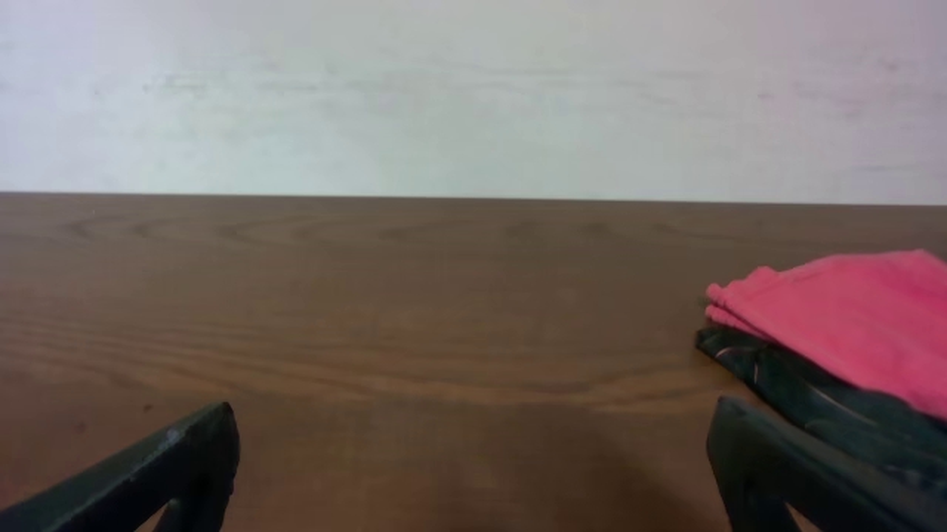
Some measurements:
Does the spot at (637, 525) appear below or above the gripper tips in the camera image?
below

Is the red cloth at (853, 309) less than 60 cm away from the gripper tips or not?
yes

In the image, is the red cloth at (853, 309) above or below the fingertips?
above

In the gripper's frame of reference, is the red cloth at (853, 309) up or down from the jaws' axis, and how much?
down by 11.6 cm

